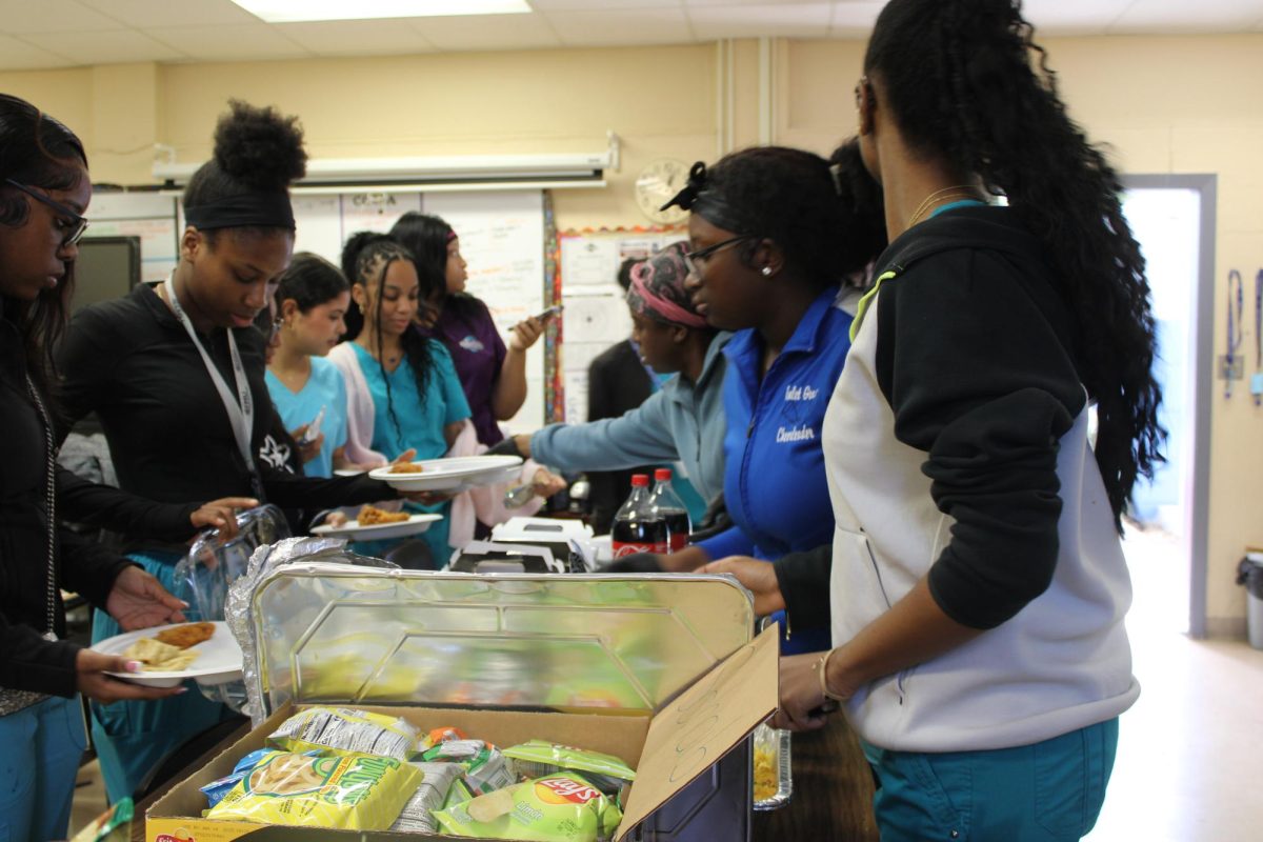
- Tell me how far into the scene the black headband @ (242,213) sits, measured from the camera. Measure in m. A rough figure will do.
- about 2.2 m
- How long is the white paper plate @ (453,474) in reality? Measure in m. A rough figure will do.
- about 0.3 m
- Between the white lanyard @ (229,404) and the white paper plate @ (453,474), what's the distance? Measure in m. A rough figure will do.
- about 0.4 m
